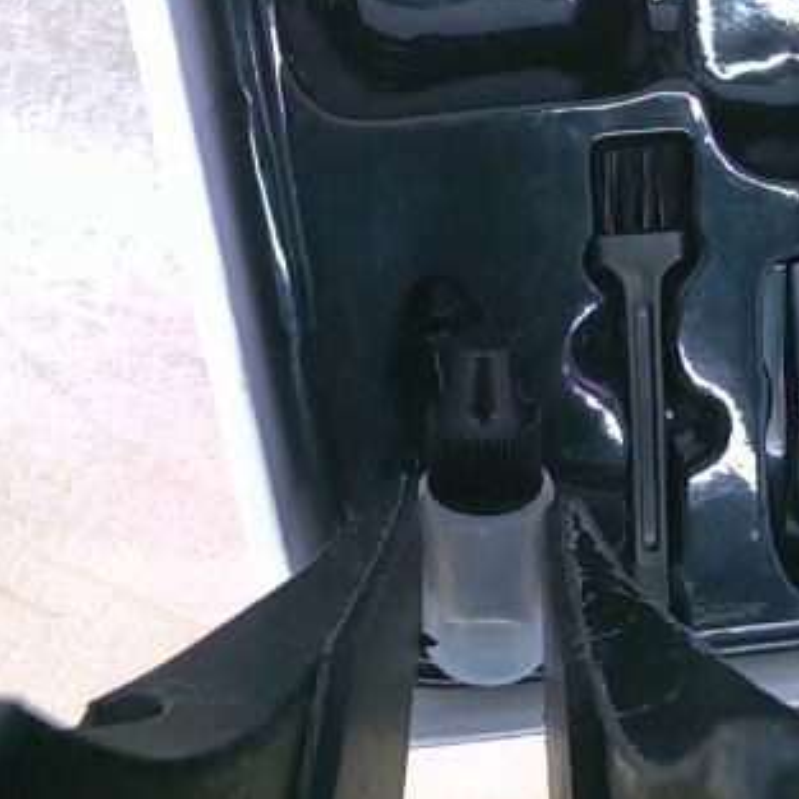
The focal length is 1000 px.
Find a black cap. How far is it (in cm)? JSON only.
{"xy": [483, 445], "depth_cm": 13.7}
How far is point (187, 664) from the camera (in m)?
0.084
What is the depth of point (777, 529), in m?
0.166
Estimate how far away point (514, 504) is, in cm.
14.1
